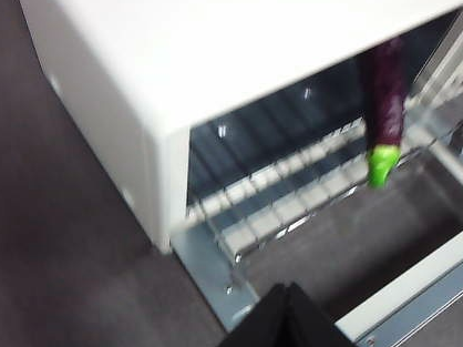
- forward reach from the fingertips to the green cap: 27.4 centimetres
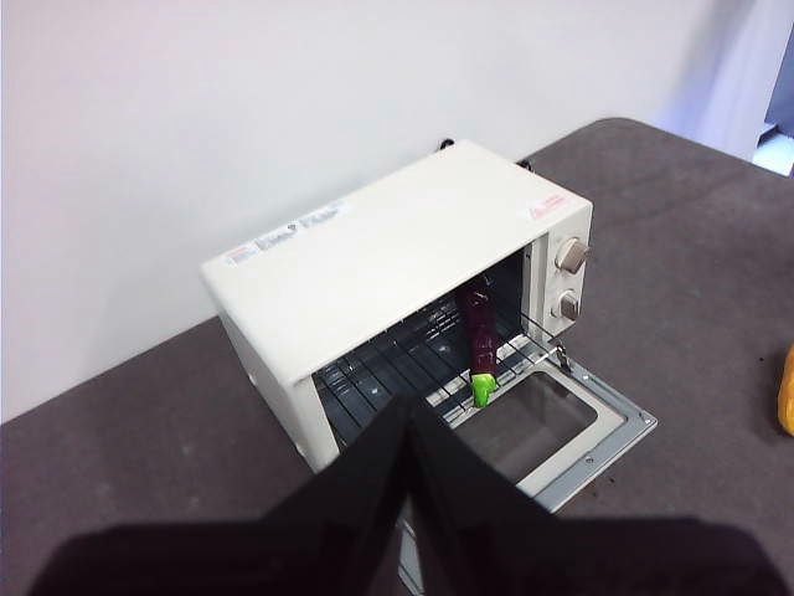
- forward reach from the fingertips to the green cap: 38.8 centimetres
